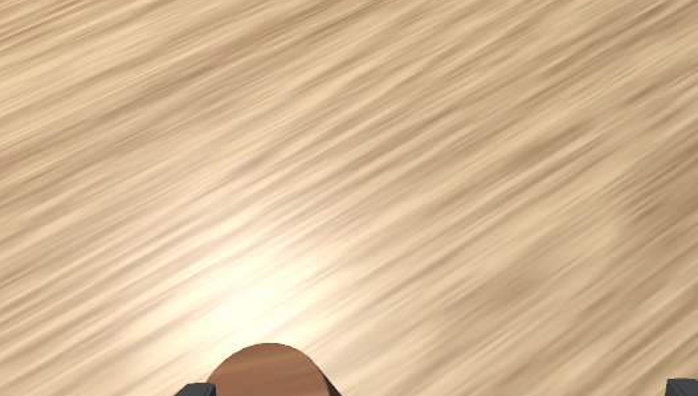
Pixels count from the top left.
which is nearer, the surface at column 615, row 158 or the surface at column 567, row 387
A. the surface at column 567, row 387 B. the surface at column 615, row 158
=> A
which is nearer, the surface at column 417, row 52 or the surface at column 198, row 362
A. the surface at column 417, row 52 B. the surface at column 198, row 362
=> B
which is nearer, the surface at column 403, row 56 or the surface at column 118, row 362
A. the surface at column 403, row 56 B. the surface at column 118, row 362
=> B
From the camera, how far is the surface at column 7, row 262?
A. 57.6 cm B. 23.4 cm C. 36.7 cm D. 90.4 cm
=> B
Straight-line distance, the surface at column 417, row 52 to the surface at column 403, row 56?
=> 0.7 cm
